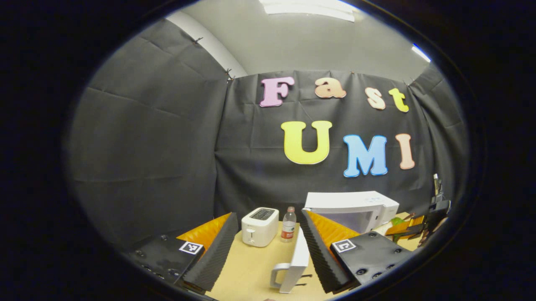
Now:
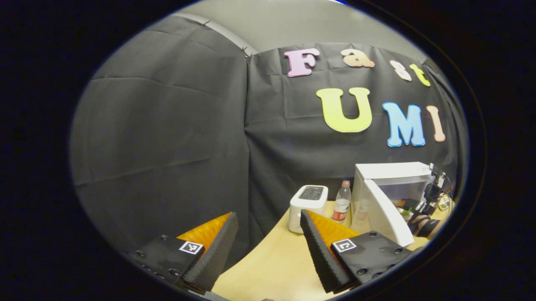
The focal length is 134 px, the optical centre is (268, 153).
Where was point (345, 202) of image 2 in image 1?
[292, 224]
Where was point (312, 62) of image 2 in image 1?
[285, 93]
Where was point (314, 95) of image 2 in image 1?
[279, 127]
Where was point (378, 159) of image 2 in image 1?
[332, 188]
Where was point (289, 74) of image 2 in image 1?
[261, 104]
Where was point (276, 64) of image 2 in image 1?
[252, 92]
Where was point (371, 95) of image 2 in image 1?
[333, 128]
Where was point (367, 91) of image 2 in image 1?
[330, 124]
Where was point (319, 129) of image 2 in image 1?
[279, 159]
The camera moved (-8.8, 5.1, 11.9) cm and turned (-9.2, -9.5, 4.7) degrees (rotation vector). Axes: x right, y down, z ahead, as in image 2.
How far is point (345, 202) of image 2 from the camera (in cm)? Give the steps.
In image 1: (292, 224)
Lens distortion: too large to triangulate
Depth by eye ≈ 45.8 cm
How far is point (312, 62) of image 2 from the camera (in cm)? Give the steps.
In image 1: (285, 93)
Lens distortion: too large to triangulate
Depth by eye ≈ 76.9 cm
